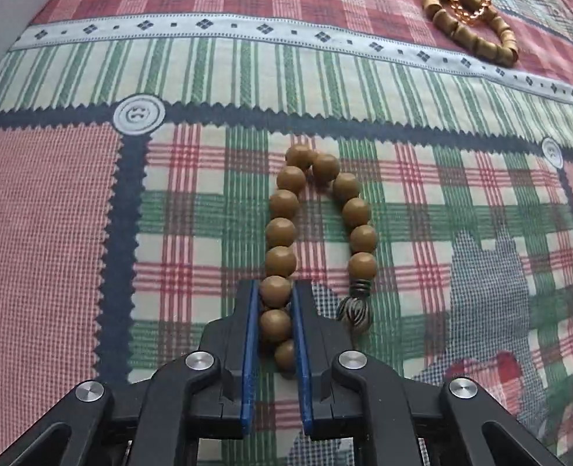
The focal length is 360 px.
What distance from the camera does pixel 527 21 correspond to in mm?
244

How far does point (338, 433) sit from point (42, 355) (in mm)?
101

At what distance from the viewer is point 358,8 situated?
7.44 inches

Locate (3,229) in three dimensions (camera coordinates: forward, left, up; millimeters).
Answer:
(110, 111, -2)

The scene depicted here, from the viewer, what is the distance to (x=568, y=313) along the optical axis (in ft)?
0.48

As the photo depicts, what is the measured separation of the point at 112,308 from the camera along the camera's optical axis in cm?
11.1

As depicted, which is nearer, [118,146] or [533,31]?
[118,146]

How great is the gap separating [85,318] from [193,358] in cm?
5.8

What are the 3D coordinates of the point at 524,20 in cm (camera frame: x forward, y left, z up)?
(24.5, -23.5, 19.7)

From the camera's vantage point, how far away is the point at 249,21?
0.17 meters

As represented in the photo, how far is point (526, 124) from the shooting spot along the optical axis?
0.18 meters

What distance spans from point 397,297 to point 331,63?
0.386ft

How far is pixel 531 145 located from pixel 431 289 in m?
0.12

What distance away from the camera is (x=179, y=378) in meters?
0.07

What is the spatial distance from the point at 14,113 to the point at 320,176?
14.4 cm

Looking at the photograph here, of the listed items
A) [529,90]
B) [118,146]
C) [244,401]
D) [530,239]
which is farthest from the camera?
[529,90]

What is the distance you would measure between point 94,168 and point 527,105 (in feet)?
0.84

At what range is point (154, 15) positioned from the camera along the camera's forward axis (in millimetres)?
159

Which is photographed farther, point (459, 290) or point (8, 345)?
point (459, 290)

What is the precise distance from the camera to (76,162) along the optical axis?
0.12 m

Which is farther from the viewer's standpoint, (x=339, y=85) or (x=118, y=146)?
(x=339, y=85)

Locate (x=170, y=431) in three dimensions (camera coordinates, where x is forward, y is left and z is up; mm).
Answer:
(55, 20, -36)

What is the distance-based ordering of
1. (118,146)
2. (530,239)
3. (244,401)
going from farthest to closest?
(530,239) > (118,146) > (244,401)
